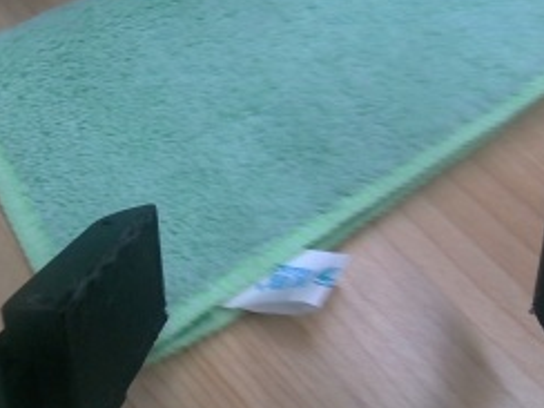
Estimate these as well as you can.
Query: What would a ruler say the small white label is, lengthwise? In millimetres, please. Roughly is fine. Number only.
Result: 28
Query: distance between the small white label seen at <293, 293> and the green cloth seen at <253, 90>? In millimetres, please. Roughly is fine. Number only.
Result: 76
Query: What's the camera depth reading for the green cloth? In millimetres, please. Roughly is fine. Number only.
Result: 167
